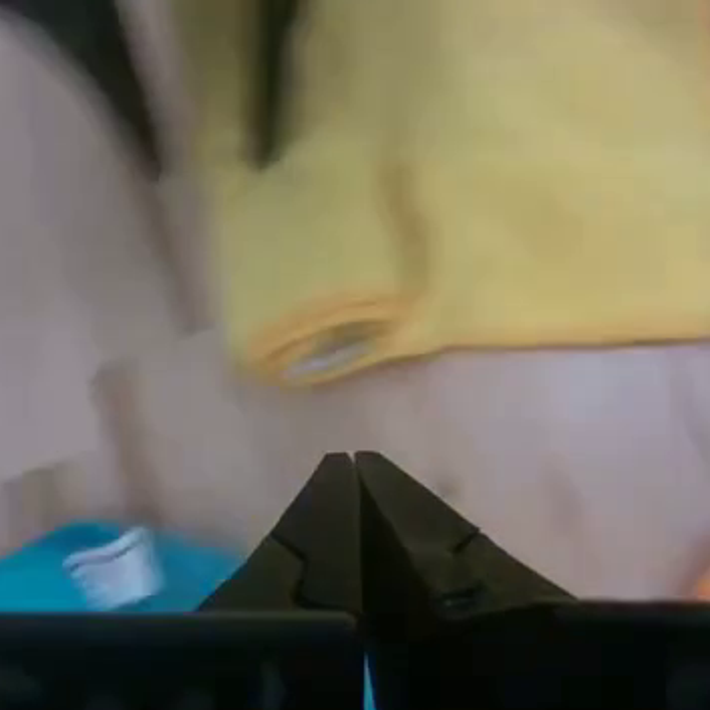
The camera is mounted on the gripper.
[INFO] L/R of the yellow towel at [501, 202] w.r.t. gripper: right
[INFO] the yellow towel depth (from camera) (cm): 21.2
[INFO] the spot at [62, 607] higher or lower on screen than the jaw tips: lower
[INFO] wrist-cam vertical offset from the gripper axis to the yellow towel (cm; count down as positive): -3.1
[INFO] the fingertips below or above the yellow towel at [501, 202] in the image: below
